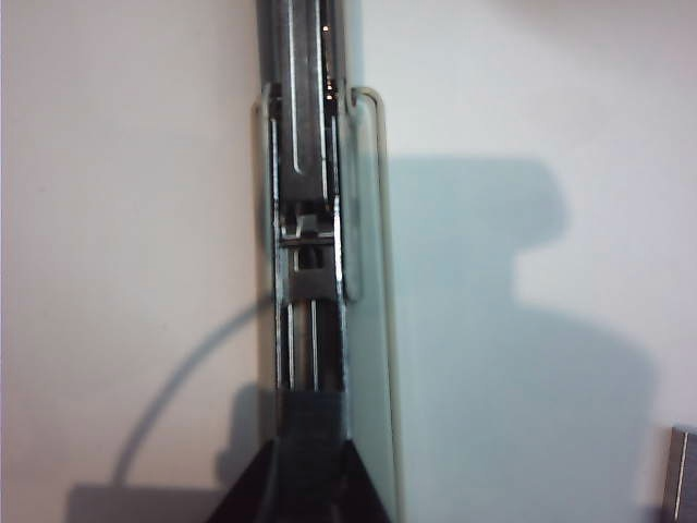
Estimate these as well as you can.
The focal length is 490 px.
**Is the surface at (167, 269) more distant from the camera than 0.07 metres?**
yes

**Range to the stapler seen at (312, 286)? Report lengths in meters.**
~0.11 metres

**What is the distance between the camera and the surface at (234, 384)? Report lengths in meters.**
~0.14 metres

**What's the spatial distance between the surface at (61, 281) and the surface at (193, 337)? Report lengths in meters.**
~0.04 metres

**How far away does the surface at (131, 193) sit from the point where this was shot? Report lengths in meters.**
~0.14 metres

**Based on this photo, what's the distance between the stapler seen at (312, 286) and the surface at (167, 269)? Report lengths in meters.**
~0.06 metres

